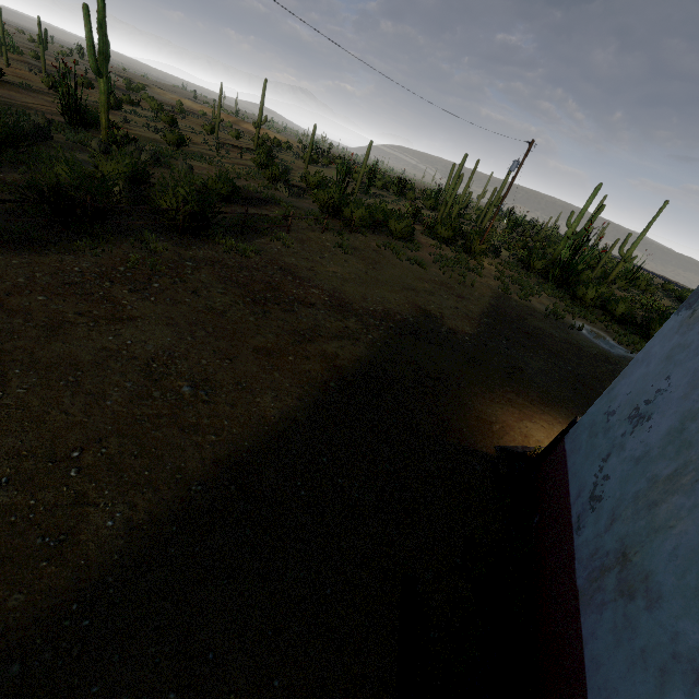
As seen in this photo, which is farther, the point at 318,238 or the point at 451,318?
the point at 318,238

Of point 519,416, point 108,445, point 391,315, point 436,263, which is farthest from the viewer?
point 436,263

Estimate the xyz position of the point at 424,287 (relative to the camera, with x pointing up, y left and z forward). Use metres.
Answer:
(2.70, -3.27, 15.29)

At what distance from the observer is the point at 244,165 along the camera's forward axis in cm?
3569

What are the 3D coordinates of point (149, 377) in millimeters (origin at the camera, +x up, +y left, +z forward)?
(-421, 3026, 5277)

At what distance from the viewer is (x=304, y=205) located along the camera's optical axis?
74.6 ft

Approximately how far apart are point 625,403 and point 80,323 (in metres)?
8.48

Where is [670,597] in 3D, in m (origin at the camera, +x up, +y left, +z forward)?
(-1.83, -2.36, 2.58)

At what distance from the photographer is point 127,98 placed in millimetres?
56875

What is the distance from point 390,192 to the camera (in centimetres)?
5850

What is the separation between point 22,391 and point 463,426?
271 inches

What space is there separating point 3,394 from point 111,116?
160 ft

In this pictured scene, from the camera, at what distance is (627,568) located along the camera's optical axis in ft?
10.2

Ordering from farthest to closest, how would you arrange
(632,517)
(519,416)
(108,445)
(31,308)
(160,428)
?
1. (519,416)
2. (31,308)
3. (160,428)
4. (108,445)
5. (632,517)

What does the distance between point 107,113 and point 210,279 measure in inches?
837

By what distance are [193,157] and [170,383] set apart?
29786 mm

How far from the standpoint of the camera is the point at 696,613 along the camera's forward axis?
2.34m

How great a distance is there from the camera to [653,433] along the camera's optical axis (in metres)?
3.79

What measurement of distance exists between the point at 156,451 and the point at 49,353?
8.06ft

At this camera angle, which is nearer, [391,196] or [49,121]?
[49,121]

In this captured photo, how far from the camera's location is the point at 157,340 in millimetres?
6086

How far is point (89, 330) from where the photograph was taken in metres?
5.84

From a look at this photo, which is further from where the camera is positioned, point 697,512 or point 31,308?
point 31,308
